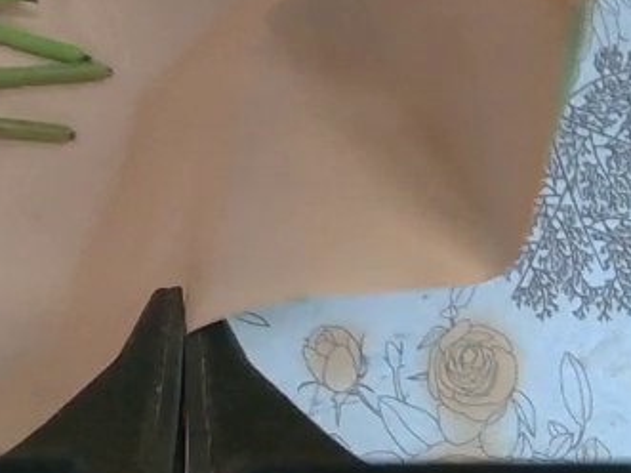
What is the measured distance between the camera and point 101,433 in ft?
0.273

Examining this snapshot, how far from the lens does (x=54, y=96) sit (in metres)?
0.230

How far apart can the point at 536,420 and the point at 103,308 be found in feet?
0.417

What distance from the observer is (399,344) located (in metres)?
0.241

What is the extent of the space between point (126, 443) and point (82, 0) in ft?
0.605

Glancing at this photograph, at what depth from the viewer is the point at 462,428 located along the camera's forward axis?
24.2 cm

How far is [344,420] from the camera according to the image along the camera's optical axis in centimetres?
23.7

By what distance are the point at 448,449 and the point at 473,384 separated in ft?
0.064

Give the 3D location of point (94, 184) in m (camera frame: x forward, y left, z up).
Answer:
(0.230, 0.064, 0.015)

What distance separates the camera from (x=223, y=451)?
0.080 m

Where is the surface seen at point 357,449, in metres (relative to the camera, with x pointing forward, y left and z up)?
(0.237, -0.011, -0.060)

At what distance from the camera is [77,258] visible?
0.227 metres

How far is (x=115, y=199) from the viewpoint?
0.230 m

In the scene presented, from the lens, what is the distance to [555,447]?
0.246 metres

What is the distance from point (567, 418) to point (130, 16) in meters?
0.172

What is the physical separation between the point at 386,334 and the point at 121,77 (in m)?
0.107

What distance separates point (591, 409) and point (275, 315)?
3.72 inches

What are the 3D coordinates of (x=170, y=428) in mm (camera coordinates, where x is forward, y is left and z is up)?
(87, 16, -20)
